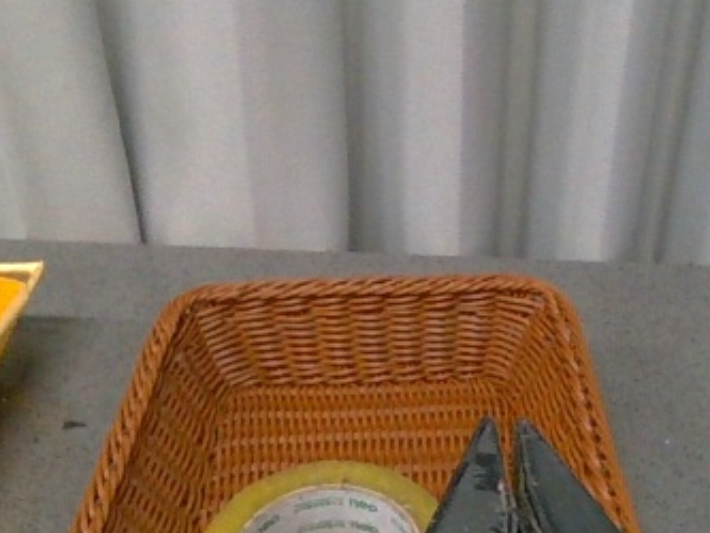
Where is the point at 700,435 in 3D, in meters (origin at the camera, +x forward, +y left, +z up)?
(0.489, -0.204, -0.100)

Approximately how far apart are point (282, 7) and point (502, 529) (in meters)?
0.542

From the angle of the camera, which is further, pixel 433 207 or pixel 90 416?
pixel 433 207

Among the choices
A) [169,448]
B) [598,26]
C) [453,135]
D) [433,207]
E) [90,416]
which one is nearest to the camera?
[169,448]

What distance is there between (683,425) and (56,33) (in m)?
0.491

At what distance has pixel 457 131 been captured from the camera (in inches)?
24.41

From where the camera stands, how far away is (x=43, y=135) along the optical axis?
0.648m

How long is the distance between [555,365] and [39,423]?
0.311 m

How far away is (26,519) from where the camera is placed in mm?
464

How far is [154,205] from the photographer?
69.2 centimetres

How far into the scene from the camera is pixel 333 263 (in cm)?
68.2

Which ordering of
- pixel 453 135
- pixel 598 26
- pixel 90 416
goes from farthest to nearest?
pixel 453 135
pixel 598 26
pixel 90 416

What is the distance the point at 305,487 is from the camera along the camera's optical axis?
1.261 ft

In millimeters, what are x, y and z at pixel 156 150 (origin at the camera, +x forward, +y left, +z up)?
(662, 151, 89)

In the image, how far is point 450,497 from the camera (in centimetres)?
8.3

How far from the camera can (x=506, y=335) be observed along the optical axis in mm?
519

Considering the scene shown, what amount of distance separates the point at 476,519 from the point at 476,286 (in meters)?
0.437

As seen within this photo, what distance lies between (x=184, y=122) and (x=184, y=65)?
0.149ft

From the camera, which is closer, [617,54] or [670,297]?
[617,54]

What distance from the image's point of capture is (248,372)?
529 millimetres

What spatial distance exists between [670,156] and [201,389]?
15.56 inches

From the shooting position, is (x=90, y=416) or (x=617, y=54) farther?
(x=617, y=54)

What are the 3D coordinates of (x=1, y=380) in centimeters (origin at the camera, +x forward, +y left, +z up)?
(56.8, 22.9, -7.4)
